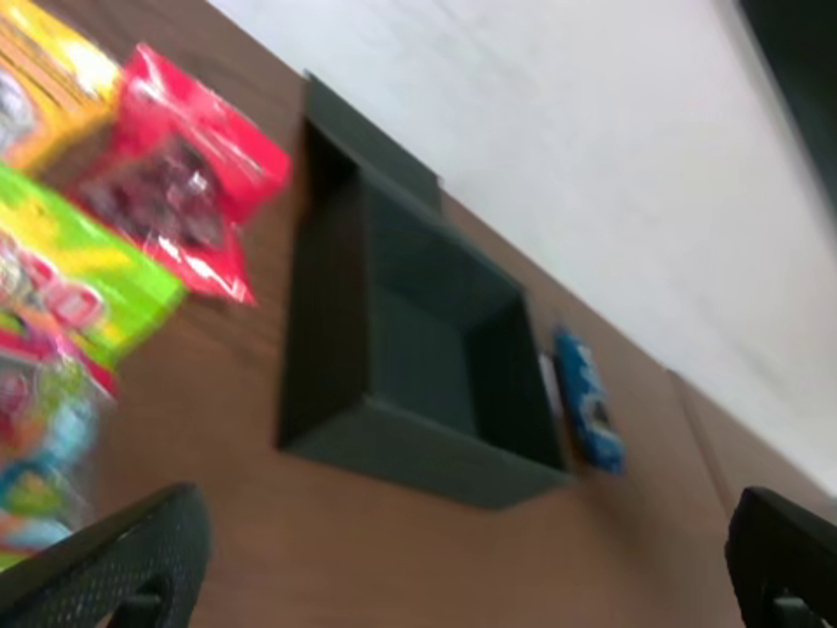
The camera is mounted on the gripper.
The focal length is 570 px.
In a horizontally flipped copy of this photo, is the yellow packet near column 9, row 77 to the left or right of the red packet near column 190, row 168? right
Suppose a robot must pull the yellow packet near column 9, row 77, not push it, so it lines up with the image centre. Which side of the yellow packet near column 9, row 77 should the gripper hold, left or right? right
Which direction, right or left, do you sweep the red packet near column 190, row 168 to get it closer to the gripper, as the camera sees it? right
